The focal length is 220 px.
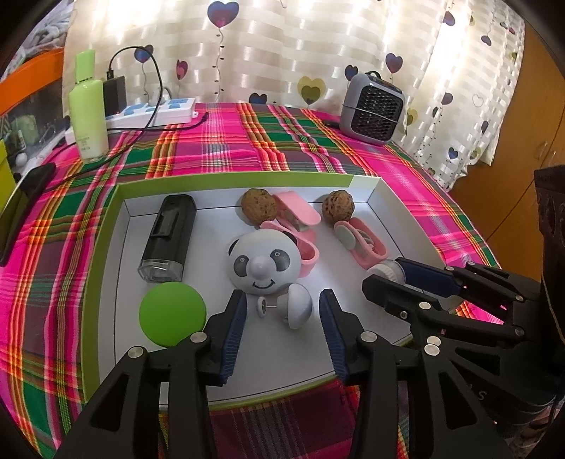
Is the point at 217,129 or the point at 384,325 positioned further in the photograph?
the point at 217,129

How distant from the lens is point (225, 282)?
0.14 meters

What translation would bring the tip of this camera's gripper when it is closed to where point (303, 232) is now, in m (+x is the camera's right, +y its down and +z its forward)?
(0.017, -0.040, 0.033)

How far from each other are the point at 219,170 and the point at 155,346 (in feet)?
0.57

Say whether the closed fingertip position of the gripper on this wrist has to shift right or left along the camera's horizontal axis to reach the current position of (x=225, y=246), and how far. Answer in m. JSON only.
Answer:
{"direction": "left", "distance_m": 0.040}

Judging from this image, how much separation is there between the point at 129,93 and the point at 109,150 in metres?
0.25

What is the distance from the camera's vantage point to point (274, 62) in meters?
0.36

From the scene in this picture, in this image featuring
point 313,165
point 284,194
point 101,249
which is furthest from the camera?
point 313,165

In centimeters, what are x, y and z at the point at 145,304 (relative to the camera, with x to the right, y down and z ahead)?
(-6.4, 3.0, 8.5)

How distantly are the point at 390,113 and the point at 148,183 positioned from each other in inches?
15.74

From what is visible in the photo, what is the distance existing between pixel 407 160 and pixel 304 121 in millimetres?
227

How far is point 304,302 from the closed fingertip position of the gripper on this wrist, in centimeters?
2.1

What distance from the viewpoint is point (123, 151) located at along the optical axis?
21.0 cm

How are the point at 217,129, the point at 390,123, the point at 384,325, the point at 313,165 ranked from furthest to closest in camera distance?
1. the point at 390,123
2. the point at 217,129
3. the point at 313,165
4. the point at 384,325

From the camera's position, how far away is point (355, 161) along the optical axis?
29.6 centimetres

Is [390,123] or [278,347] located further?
[390,123]

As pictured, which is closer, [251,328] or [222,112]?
[251,328]

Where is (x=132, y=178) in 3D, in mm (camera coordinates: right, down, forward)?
(-155, -64, 181)

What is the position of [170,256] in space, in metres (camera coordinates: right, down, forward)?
(-0.065, 0.010, 0.115)

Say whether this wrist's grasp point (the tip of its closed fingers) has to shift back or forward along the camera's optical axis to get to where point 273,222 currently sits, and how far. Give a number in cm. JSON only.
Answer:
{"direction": "forward", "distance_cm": 2.3}

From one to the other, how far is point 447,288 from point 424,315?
0.172 ft

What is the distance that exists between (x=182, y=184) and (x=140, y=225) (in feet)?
0.16

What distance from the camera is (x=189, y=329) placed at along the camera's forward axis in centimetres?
8.4

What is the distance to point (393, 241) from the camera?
19.5cm

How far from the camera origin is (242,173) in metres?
0.16

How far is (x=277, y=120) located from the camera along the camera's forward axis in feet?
1.14

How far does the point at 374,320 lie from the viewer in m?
0.14
